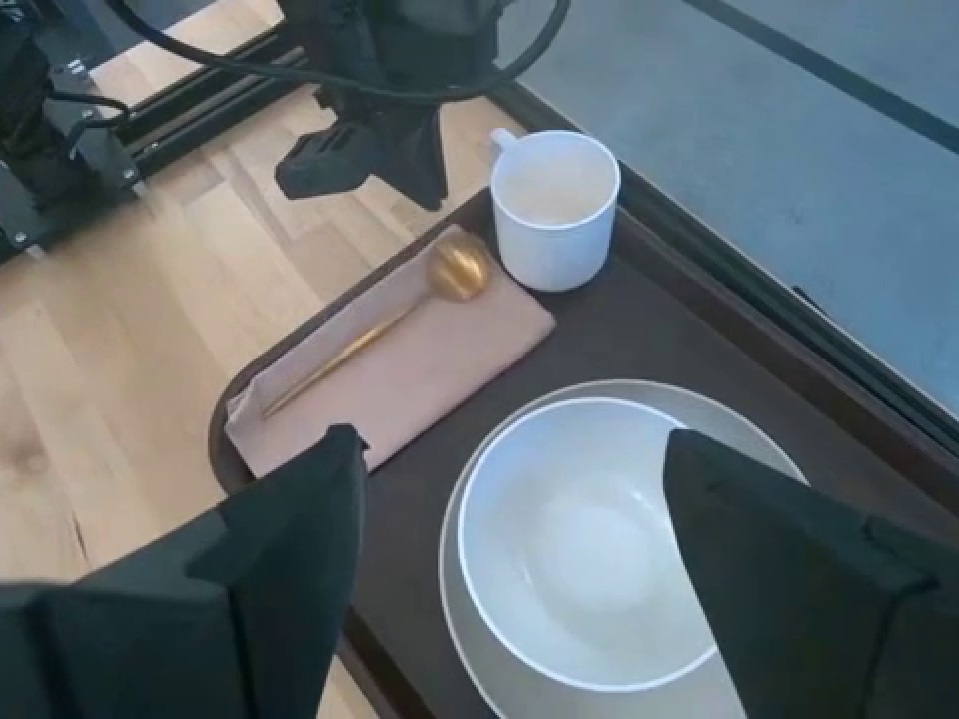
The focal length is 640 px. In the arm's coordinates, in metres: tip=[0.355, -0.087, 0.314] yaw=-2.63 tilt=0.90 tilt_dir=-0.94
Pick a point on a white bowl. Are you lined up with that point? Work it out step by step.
White bowl: pixel (584, 552)
Spot straight below the gripper: (542, 642)
Gap right in the picture ≈ 0.028 m
Gap up in the picture ≈ 0.053 m
Picture right, in the arm's axes = (cos(yaw), sin(yaw)) = (cos(-2.63), sin(-2.63)) = (-0.872, -0.490)
Picture up, in the arm's axes = (-sin(yaw), cos(yaw)) = (0.490, -0.872)
Move = gap right × picture right + gap up × picture up = 0.028 × (-0.872, -0.490) + 0.053 × (0.490, -0.872) = (0.002, -0.060) m
New position = tip + move = (0.355, -0.087) + (0.002, -0.060) = (0.357, -0.147) m
Length of the move = √(0.002² + (-0.060)²) = 0.060 m
Lined up (within 0.02 m)? 0.060 ≥ 0.02, so no
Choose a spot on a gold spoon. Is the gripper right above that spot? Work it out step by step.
Gold spoon: pixel (460, 268)
Spot straight below the gripper: (542, 642)
Gap right in the picture ≈ -0.046 m
Gap up in the picture ≈ 0.273 m
Picture right, in the arm's axes = (cos(yaw), sin(yaw)) = (cos(-2.63), sin(-2.63)) = (-0.872, -0.490)
Picture up, in the arm's axes = (-sin(yaw), cos(yaw)) = (0.490, -0.872)
Move = gap right × picture right + gap up × picture up = -0.046 × (-0.872, -0.490) + 0.273 × (0.490, -0.872) = (0.174, -0.216) m
New position = tip + move = (0.355, -0.087) + (0.174, -0.216) = (0.529, -0.303) m
Length of the move = √(0.174² + (-0.216)²) = 0.277 m
Lined up (within 0.02 m)? 0.277 ≥ 0.02, so no
